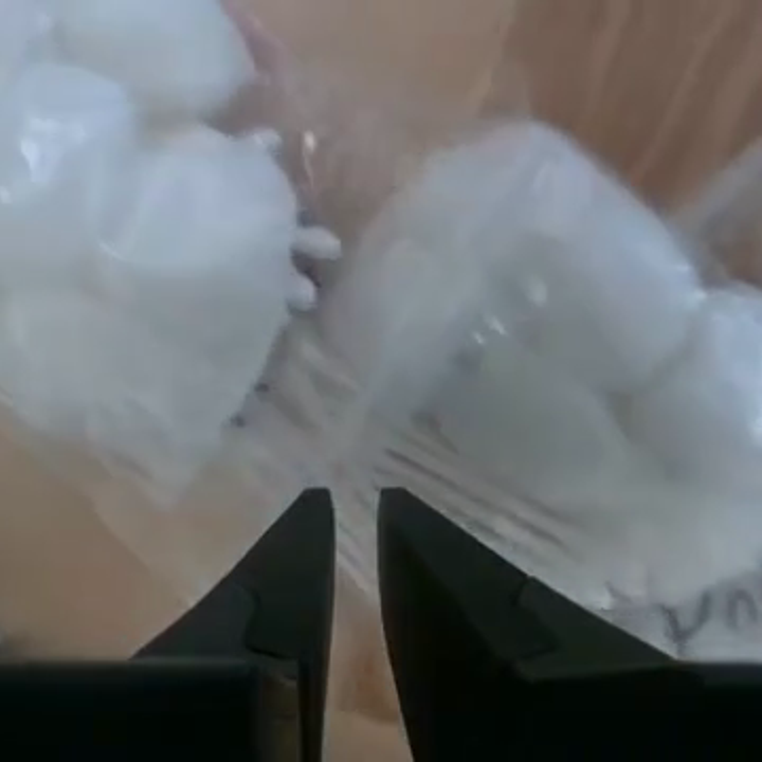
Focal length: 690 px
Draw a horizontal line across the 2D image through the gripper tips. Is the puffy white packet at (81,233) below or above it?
above

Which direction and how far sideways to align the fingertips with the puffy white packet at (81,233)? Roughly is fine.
left by 0.04 m

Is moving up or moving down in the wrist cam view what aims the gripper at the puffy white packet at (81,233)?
up

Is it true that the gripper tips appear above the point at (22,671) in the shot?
yes

